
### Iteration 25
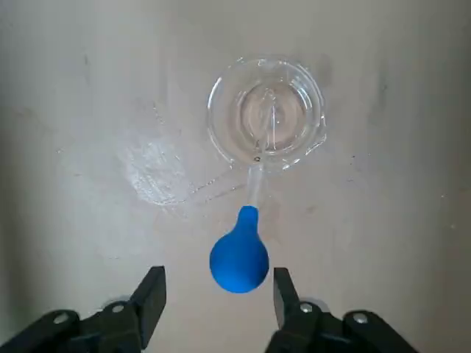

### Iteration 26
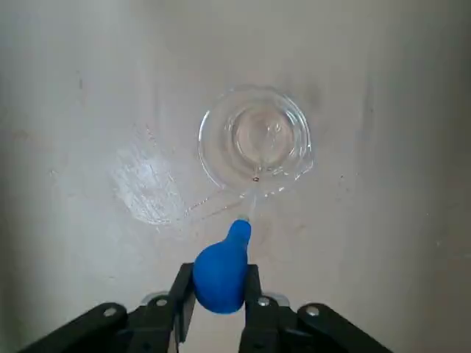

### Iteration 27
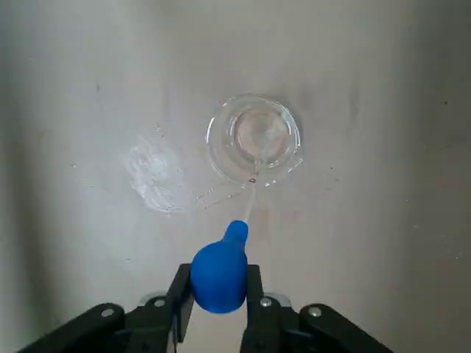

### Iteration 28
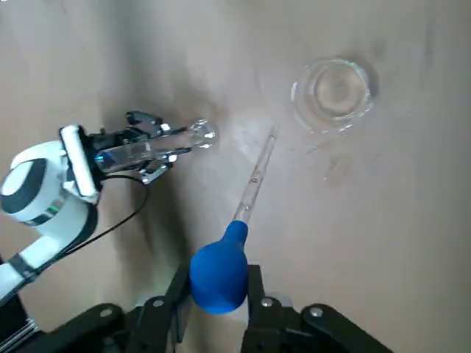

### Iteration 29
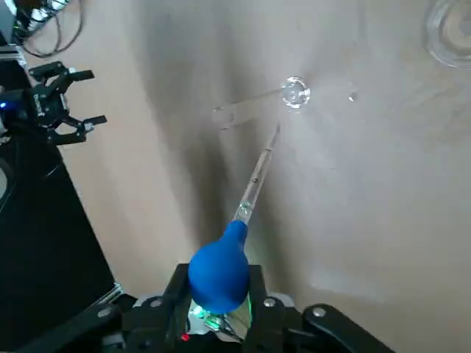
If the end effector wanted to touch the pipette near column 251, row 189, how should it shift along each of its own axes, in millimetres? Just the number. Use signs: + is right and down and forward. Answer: 21, -35, 90
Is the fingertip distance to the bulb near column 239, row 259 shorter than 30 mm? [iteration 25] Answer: Yes
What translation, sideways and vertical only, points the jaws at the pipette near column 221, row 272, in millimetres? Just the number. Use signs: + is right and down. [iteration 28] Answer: 2, -12
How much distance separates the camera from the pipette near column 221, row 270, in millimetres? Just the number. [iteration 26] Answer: 135
